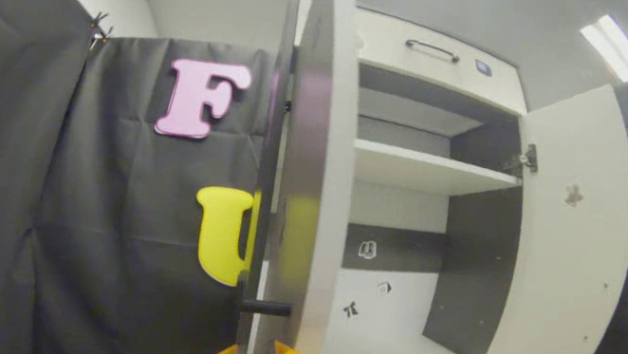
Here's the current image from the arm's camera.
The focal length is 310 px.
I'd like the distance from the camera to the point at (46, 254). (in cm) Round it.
54
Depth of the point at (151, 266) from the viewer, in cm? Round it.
66
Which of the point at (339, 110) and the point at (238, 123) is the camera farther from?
point at (238, 123)
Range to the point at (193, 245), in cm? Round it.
71
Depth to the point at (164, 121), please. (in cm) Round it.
79
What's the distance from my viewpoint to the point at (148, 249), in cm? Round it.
67
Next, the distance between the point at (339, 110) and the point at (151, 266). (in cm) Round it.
71
